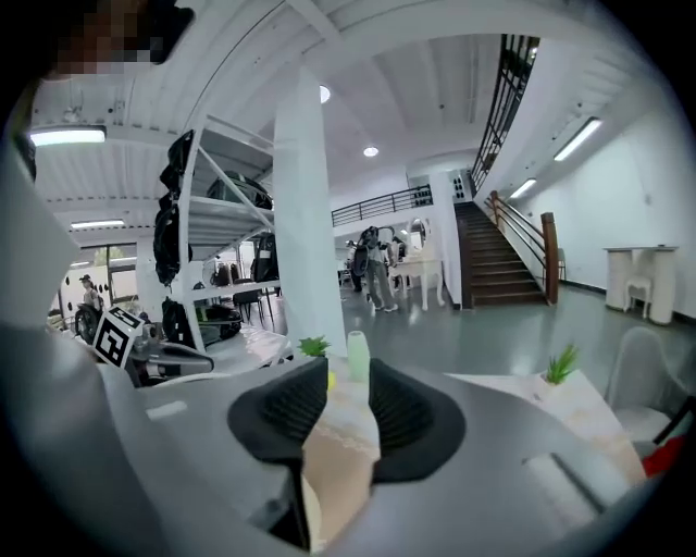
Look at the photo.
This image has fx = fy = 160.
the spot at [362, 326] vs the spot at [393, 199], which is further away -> The spot at [393, 199].
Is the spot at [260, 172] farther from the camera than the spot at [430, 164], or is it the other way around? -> The spot at [430, 164].
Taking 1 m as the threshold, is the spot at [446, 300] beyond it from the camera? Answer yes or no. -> Yes.
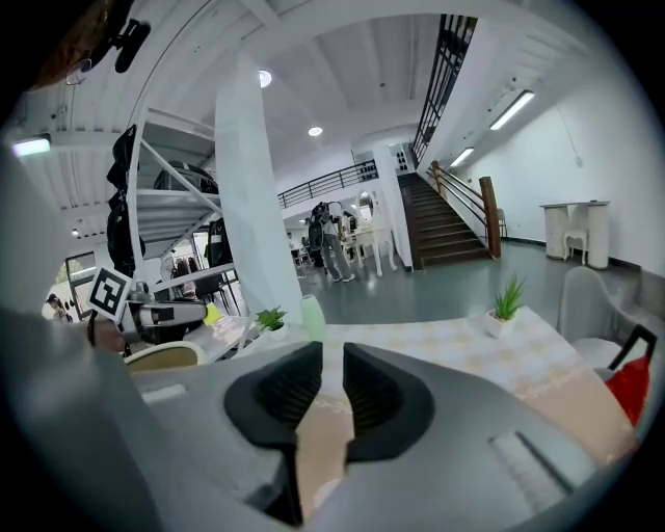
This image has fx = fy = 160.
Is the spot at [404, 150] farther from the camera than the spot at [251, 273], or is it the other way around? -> The spot at [404, 150].
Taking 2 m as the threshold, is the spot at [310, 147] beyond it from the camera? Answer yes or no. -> Yes.
